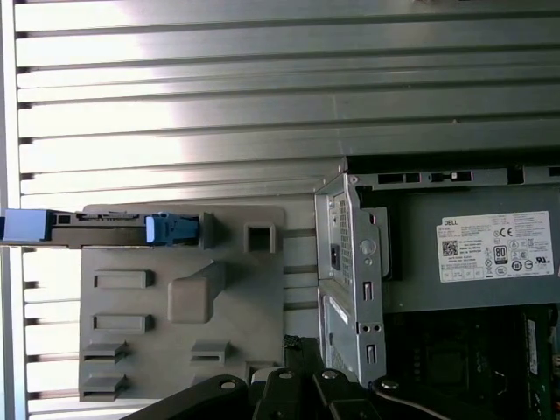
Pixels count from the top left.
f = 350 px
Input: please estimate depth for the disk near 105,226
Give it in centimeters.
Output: That's 22 cm.
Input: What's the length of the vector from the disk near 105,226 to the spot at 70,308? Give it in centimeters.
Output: Roughly 21 cm in a straight line.
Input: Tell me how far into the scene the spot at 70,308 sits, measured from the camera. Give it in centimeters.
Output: I'd say 37 cm.
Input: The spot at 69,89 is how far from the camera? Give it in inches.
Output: Close to 15 in.
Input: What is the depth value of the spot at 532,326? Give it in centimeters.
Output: Close to 34 cm.
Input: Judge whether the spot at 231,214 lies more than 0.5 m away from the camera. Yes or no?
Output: no
